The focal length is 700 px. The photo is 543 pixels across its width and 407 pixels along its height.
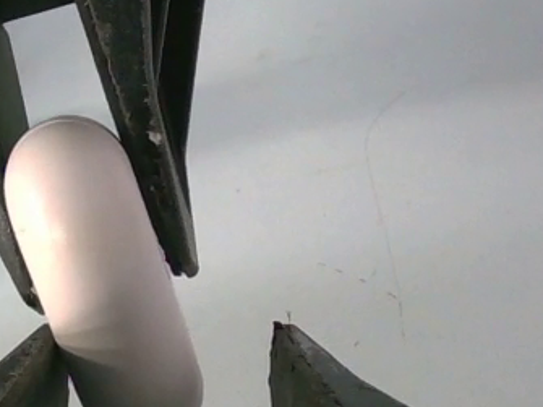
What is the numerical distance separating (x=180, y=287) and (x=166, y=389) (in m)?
0.327

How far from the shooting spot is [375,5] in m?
0.516

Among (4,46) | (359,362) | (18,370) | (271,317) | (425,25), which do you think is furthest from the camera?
(425,25)

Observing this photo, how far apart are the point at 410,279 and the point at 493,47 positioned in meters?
0.166

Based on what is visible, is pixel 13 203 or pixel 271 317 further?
pixel 271 317

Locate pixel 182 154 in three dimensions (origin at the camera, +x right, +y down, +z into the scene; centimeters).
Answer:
(-2.0, -1.0, 15.1)

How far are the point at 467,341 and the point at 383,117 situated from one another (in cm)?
15.7

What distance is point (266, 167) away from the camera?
0.474 m

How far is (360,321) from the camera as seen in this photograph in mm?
409

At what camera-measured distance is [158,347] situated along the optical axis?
0.399 ft

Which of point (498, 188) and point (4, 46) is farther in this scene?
point (498, 188)

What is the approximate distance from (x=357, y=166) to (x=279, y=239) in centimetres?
6.8

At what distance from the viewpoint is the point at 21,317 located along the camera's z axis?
0.467m

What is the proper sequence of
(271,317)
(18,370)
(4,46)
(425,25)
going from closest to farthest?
(18,370), (4,46), (271,317), (425,25)

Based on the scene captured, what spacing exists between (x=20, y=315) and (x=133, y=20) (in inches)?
15.48

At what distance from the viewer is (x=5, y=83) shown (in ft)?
0.500

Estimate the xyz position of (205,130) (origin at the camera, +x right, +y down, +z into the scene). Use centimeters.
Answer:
(-4.9, -5.1, 50.1)

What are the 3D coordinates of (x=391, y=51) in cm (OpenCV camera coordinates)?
(7.8, -10.1, 49.3)

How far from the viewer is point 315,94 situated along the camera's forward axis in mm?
493

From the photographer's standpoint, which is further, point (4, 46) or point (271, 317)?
point (271, 317)

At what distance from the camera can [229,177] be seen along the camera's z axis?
478mm

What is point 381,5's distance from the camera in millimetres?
515

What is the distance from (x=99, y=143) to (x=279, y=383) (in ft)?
0.184
